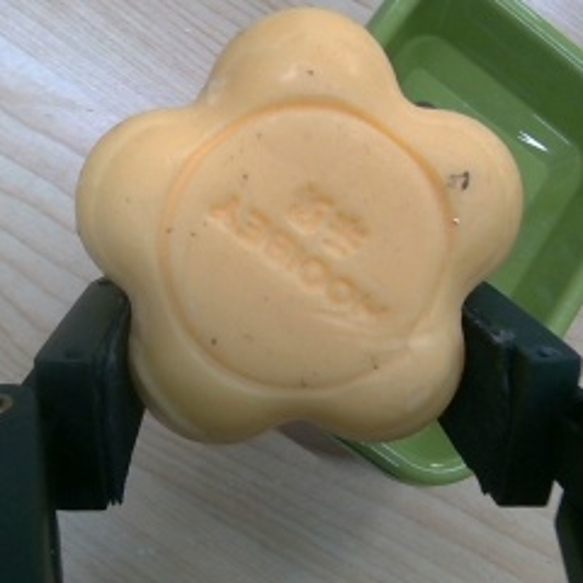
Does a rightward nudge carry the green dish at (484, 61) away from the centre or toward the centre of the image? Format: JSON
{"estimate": "away from the centre"}

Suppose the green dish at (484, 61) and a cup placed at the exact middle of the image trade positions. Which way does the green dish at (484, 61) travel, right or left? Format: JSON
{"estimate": "left"}

